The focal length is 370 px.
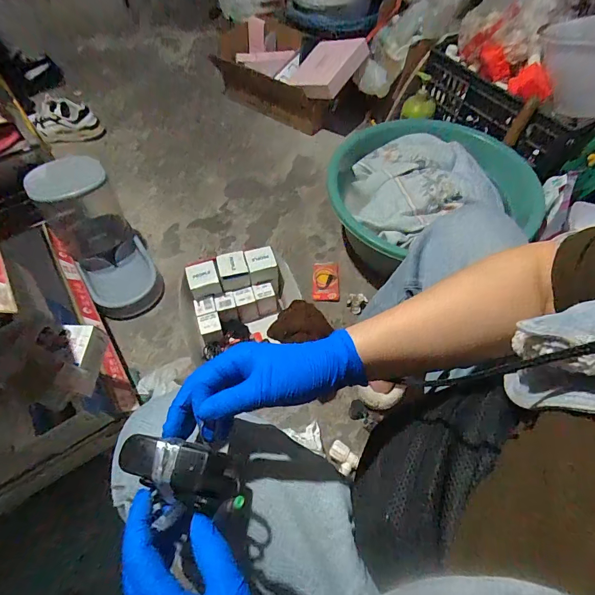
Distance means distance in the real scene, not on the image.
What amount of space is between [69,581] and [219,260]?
2.121ft

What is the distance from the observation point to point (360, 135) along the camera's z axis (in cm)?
98.7

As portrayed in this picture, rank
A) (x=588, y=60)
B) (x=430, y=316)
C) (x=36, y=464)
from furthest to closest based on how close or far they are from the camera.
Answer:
(x=588, y=60)
(x=36, y=464)
(x=430, y=316)

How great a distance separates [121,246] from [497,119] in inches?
40.95

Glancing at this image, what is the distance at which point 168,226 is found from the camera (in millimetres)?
1088

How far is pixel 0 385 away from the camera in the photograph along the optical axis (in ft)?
1.760

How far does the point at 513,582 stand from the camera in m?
0.153

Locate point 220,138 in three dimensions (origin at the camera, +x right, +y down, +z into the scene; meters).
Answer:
(-0.278, -0.574, 1.343)

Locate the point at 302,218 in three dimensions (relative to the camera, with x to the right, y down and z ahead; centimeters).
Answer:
(1.4, -23.0, 108.3)

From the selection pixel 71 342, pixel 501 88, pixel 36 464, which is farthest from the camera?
pixel 501 88

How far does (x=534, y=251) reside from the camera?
308mm

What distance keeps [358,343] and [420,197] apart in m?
0.649

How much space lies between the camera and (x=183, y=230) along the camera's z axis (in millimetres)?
1084

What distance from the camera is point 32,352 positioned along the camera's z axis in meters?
0.563

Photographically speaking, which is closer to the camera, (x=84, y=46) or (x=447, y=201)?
(x=447, y=201)

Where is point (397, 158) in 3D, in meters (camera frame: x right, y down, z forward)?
(0.260, -0.362, 0.968)

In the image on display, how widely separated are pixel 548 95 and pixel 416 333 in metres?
0.905

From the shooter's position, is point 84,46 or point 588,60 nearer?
point 588,60

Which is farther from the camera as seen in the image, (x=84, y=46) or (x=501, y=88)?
(x=84, y=46)

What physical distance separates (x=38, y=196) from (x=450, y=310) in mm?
893

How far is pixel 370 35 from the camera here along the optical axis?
113.3cm

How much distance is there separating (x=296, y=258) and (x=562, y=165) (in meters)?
0.700

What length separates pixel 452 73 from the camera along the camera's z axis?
3.412ft
